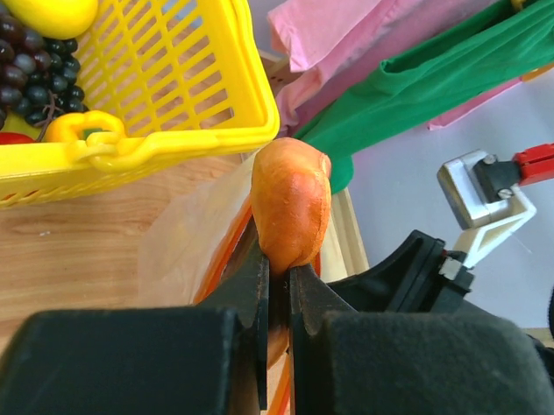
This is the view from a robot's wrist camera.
Input: Now find how far the surface at (280, 69) is from the surface at (162, 234).
A: 22.1 centimeters
B: 38.5 centimeters
Output: B
Input: the depth at the surface at (406, 23)?
A: 17.6 centimeters
B: 80.4 centimeters
C: 37.6 centimeters
Output: C
Input: How far is the surface at (384, 147) beyond the surface at (76, 76) as seen from the camera?
A: 134.6 centimeters
B: 271.7 centimeters
C: 33.0 centimeters
D: 66.7 centimeters
Output: C
Input: What's the camera's distance to the surface at (162, 234)?
A: 21.8 centimeters
B: 43.4 centimeters
Output: B
Input: Estimate the extra distance from the camera to the surface at (280, 69) compared with the surface at (307, 81).
A: 102.0 centimeters
B: 57.7 centimeters
C: 32.6 centimeters
D: 18.5 centimeters
Output: D
